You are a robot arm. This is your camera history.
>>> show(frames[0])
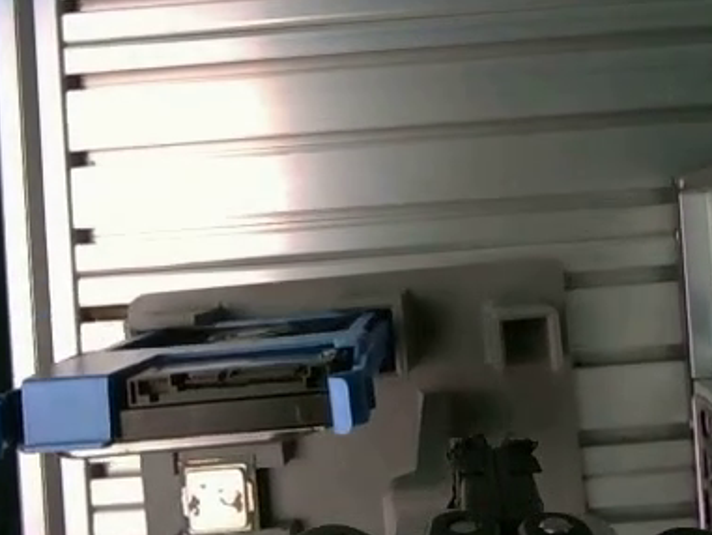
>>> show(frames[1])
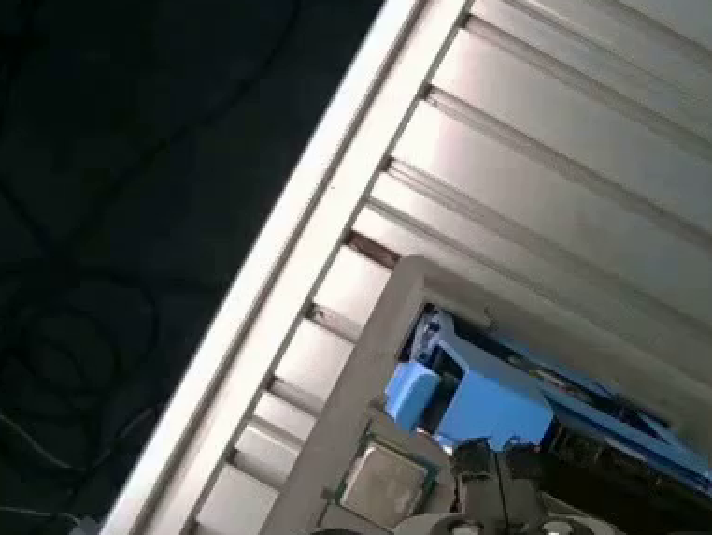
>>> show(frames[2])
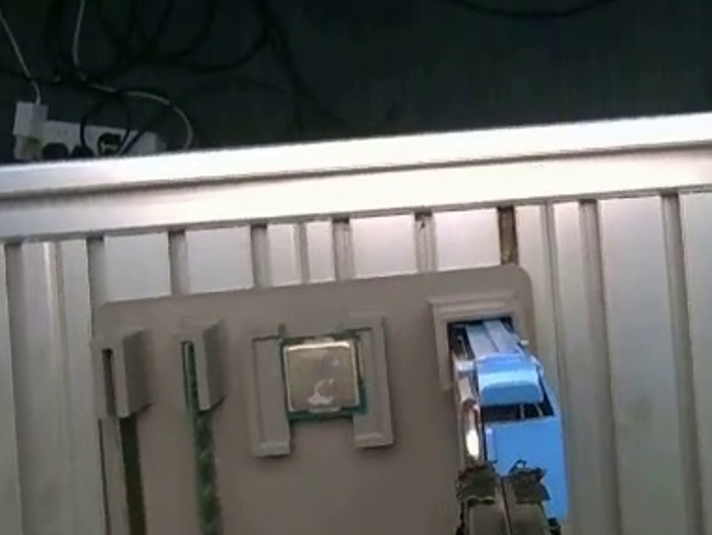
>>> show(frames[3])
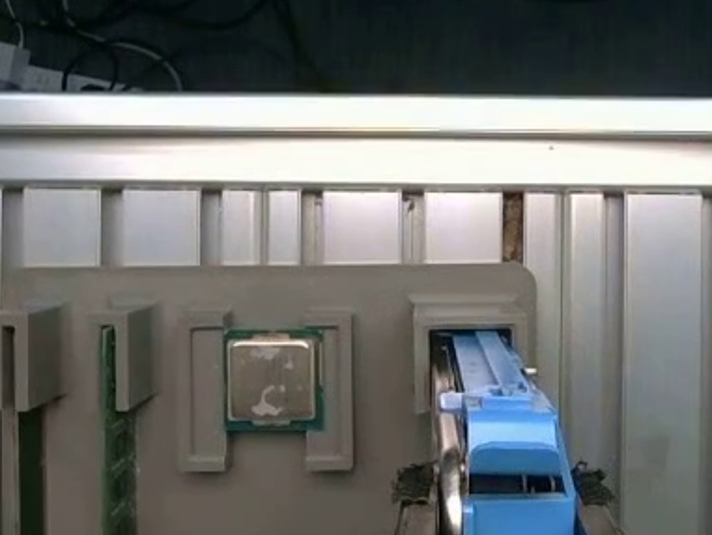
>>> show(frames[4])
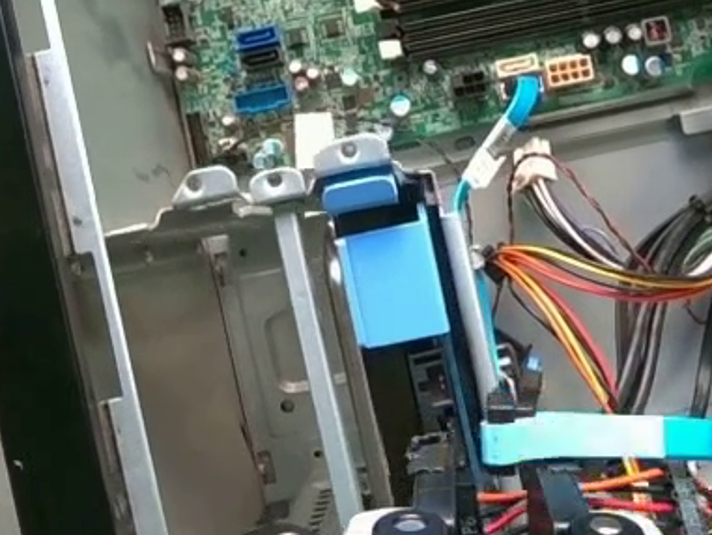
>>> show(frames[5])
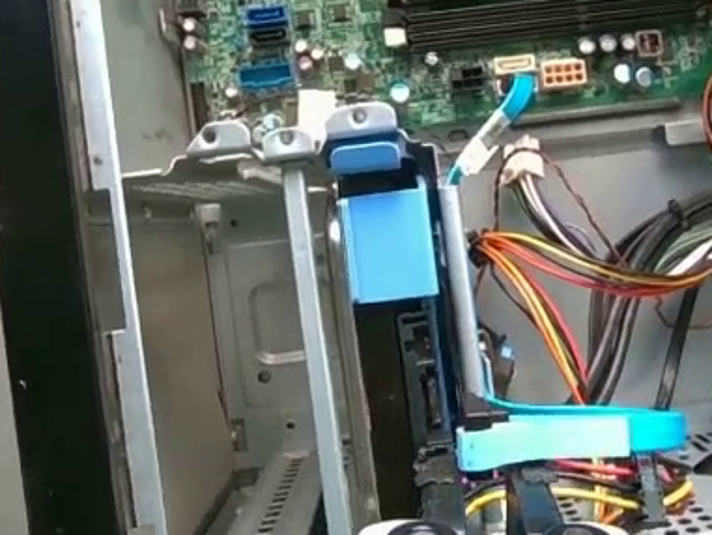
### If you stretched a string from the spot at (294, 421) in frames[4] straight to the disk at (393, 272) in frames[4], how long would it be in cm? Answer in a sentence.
A straight line from the spot at (294, 421) in frames[4] to the disk at (393, 272) in frames[4] would be 17.9 cm long.

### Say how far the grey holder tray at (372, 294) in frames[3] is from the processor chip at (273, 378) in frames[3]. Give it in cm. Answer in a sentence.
The straight-line distance between the grey holder tray at (372, 294) in frames[3] and the processor chip at (273, 378) in frames[3] is 4.8 cm.

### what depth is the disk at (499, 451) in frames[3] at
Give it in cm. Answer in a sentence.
Looking through the camera, the disk at (499, 451) in frames[3] is about 13.8 cm away.

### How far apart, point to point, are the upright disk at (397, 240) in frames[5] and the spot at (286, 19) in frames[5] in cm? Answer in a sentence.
distance from the upright disk at (397, 240) in frames[5] to the spot at (286, 19) in frames[5] is roughly 16.8 cm

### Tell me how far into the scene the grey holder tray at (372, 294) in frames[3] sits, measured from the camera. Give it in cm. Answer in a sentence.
The grey holder tray at (372, 294) in frames[3] appears at a camera distance of 28.7 cm.

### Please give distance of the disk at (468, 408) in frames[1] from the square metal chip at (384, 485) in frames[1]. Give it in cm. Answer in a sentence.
As the crow flies, the disk at (468, 408) in frames[1] to the square metal chip at (384, 485) in frames[1] is 15.9 cm.

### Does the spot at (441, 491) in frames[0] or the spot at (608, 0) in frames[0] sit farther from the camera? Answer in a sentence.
Measured from the camera, the farther of the spot at (441, 491) in frames[0] and the spot at (608, 0) in frames[0] is the spot at (608, 0) in frames[0].

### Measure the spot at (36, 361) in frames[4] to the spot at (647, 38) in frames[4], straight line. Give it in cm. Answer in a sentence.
From the spot at (36, 361) in frames[4] to the spot at (647, 38) in frames[4] it is 24.8 cm.

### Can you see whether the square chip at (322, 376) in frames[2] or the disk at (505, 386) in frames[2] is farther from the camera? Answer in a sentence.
Of the square chip at (322, 376) in frames[2] and the disk at (505, 386) in frames[2], the more distant from the viewpoint is the square chip.

